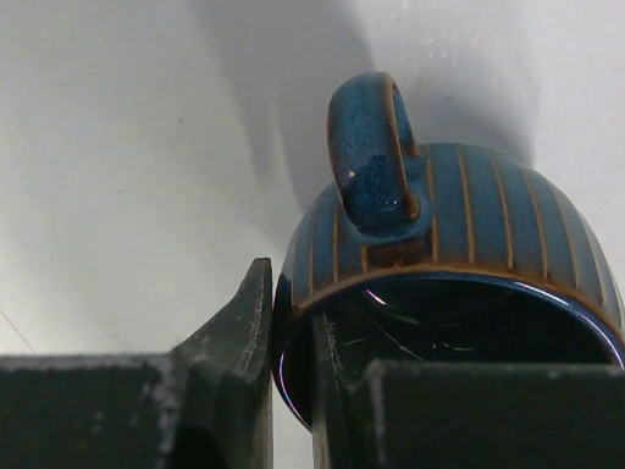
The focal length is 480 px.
The segment joining the dark blue mug near 464,227 and point 285,123 has a length of 7.1 centimetres.
In this photo, of point 285,123 and the dark blue mug near 464,227, the more distant one is point 285,123.
From the camera's viewpoint, the farther of point 274,214 and point 264,37 is point 274,214.
Going straight from point 128,12 to point 264,37 covers 3.8 centimetres.
Of point 458,90 and point 374,281, the shallower in depth is point 374,281.
Seen from the camera, point 128,12 lies at a depth of 12.8 centimetres.
